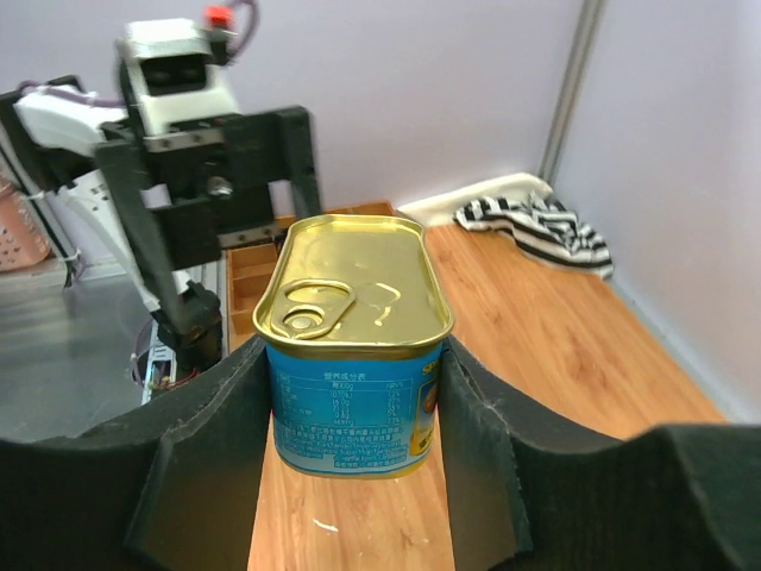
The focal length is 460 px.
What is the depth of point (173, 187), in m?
0.319
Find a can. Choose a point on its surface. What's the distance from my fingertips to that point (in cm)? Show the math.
Where the fingertips would meet: at (356, 343), depth ≈ 14.9 cm
Can: at (352, 315), depth ≈ 13.0 cm
Forward = object depth - fingertip depth = 13.0 - 14.9 = -1.9 cm
Right of the fingertips ≈ 0.0 cm
Down from the fingertips ≈ -1.0 cm
Total distance = sqrt(forward^2 + right^2 + down^2) = sqrt((-1.9)^2 + 0.0^2 + (-1.0)^2) = 2.1 cm
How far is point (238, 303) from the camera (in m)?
0.834
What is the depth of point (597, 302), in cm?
84.9
